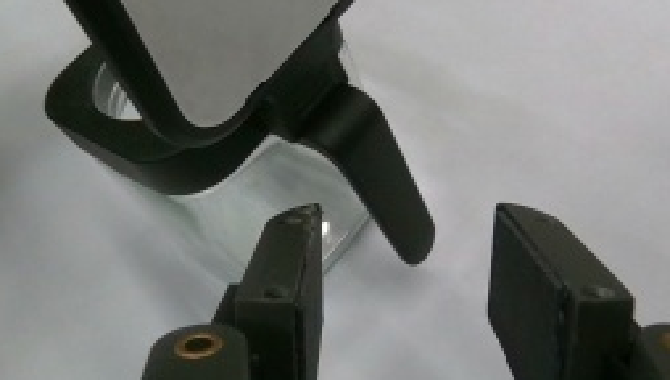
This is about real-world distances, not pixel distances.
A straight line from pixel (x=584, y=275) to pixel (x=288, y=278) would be 4 centimeters long.
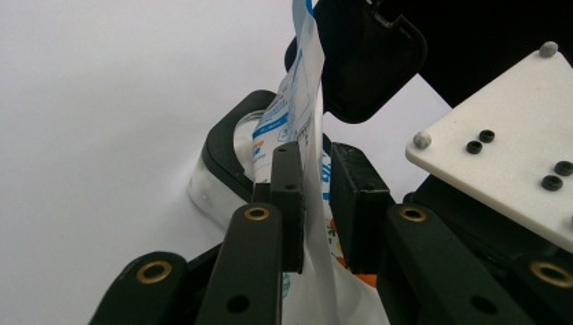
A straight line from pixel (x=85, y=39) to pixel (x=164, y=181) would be 15 centimeters long.
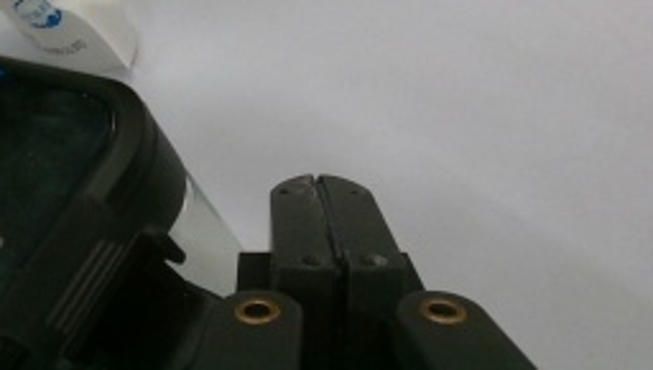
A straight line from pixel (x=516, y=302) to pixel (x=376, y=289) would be 9 centimeters long.
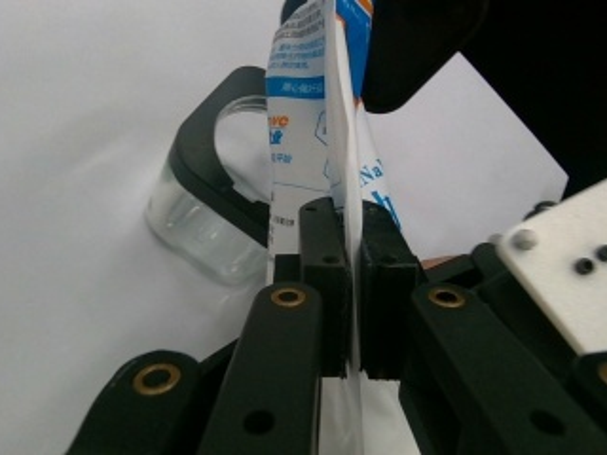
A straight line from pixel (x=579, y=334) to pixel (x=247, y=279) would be 18 centimeters long.
